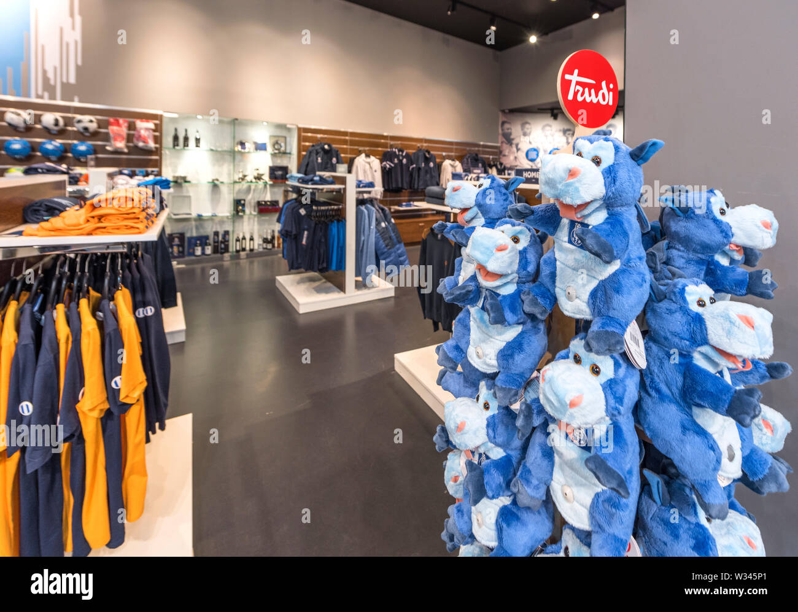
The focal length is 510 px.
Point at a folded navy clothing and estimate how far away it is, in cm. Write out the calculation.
Position in the image: (47, 208)
Edges: (23, 215), (78, 199)
Size in pixels = sqrt((78 - 23)**2 + (215 - 199)**2) = 57 px
Physical size ~ 25.4 cm
Depth = focal length * physical size / size in pixels = 510 * 25.4 / 57 = 227.3 cm
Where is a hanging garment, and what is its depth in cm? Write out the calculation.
Position in the image: (18, 437)
Edges: (23, 306), (27, 555)
Size in pixels = sqrt((27 - 23)**2 + (555 - 306)**2) = 249 px
Physical size ~ 78.2 cm
Depth = focal length * physical size / size in pixels = 510 * 78.2 / 249 = 160.2 cm
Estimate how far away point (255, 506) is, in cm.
216.9
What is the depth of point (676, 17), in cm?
155.2
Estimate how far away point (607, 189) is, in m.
1.112
